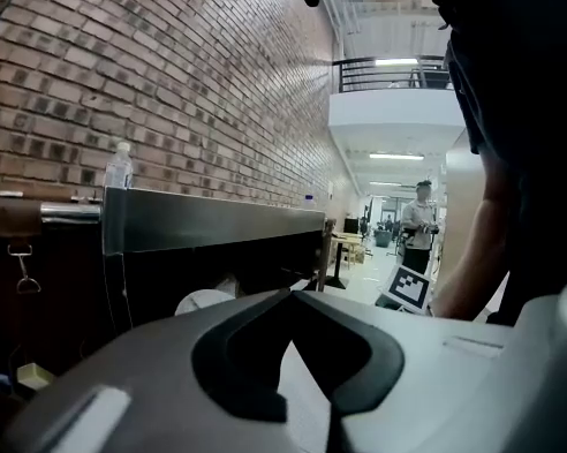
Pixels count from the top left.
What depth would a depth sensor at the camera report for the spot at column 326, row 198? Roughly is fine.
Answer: Approx. 2.9 metres.
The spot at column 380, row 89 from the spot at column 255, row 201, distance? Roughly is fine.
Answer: Approx. 2.7 metres.
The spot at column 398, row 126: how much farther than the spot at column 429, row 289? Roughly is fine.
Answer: Approx. 1.8 metres.
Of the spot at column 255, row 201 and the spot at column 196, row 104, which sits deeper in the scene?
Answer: The spot at column 255, row 201.
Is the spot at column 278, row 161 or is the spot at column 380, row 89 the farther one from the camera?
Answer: The spot at column 380, row 89.
